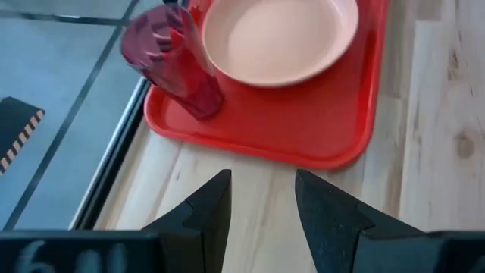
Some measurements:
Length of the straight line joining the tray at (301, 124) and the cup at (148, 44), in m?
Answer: About 0.233 metres apart.
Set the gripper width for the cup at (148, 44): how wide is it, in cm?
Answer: Close to 7.5 centimetres.
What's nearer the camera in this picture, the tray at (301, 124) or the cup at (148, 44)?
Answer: Going with the cup.
